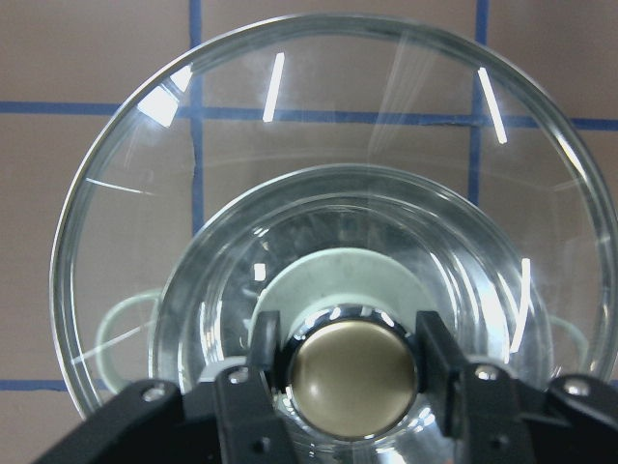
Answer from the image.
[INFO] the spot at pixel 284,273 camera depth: 162 mm
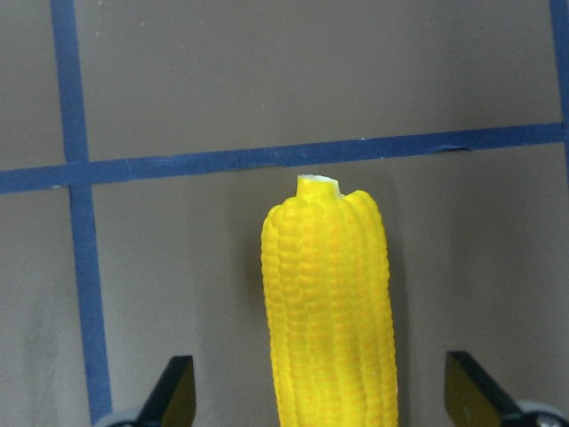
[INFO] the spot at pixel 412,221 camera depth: 194 mm
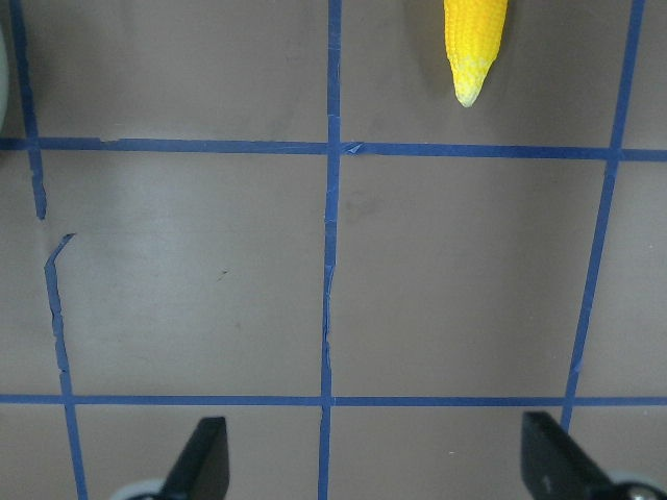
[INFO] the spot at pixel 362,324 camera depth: 439 mm
